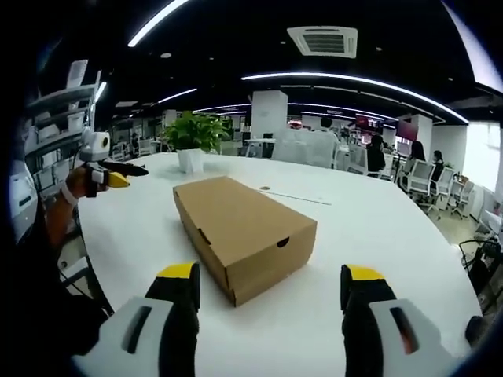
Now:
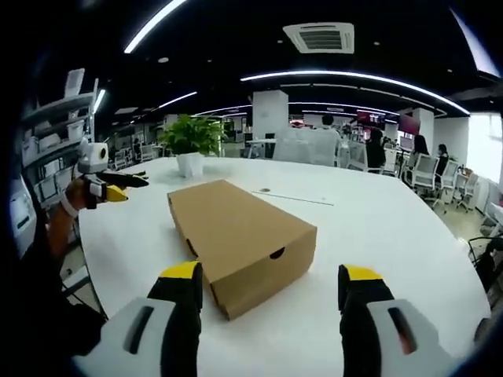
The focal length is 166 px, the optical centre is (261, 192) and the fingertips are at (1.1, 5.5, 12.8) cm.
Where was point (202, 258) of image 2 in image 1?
[214, 245]
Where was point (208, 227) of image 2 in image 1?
[217, 218]
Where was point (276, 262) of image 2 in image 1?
[280, 251]
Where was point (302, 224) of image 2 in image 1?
[303, 218]
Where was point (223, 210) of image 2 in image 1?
[230, 203]
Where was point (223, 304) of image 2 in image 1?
[233, 288]
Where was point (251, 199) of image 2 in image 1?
[255, 195]
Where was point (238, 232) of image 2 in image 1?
[245, 223]
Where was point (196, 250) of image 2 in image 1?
[208, 238]
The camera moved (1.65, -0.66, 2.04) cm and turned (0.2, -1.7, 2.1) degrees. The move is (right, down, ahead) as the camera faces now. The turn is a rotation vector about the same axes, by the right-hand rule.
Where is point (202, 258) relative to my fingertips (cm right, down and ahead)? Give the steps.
In image 1: (214, 245)
Lens distortion: too large to triangulate
Depth: about 16.0 cm
Right of the camera: about -6.3 cm
Down from the camera: about 7.1 cm
Offset = (right, down, depth) - fingertips = (-6.3, 7.1, 16.0) - (1.1, 5.5, 12.8) = (-7.4, 1.6, 3.2) cm
Would the fingertips close on that exact spot? no
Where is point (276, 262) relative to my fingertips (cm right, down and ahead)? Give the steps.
In image 1: (280, 251)
Lens distortion: too large to triangulate
Depth: about 18.3 cm
Right of the camera: about 1.7 cm
Down from the camera: about 8.3 cm
Offset = (right, down, depth) - fingertips = (1.7, 8.3, 18.3) - (1.1, 5.5, 12.8) = (0.6, 2.8, 5.5) cm
Would the fingertips close on that exact spot? no
